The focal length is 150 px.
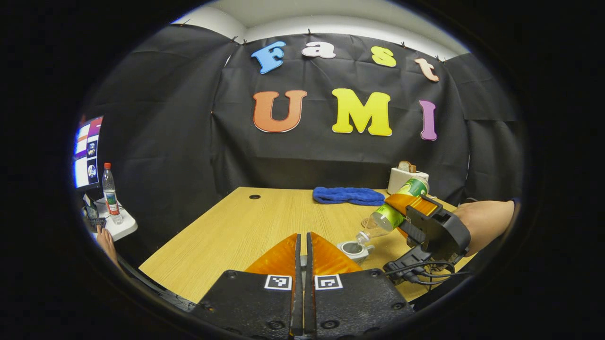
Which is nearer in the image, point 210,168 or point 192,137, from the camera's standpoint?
point 192,137

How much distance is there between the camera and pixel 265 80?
29.38 inches

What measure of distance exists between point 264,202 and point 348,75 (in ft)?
2.947

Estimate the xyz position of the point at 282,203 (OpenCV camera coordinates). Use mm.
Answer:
(-78, 143, 611)

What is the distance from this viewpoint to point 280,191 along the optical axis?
75.6 cm

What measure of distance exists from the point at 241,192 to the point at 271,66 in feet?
2.945

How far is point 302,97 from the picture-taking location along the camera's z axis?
0.742 m

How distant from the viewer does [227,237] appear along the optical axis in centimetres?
32.9

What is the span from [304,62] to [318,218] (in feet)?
3.242

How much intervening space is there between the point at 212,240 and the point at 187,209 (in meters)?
0.528

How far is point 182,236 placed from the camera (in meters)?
0.278

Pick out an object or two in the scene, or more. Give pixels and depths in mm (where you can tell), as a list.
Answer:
- blue cloth [347, 195]: 624 mm
- white toaster [399, 177]: 610 mm
- lit monitor [85, 156]
- red-capped bottle [109, 189]
- white flowered teapot [352, 249]: 255 mm
- wooden table [236, 231]: 369 mm

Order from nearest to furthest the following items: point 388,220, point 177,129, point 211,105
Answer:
point 388,220 < point 177,129 < point 211,105

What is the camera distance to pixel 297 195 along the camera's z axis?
71.4 centimetres

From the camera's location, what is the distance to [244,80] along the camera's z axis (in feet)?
2.421

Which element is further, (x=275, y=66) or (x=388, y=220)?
(x=275, y=66)

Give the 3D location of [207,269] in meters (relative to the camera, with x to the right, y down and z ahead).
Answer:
(-0.188, 0.220, 0.196)

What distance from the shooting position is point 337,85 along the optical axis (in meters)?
0.700
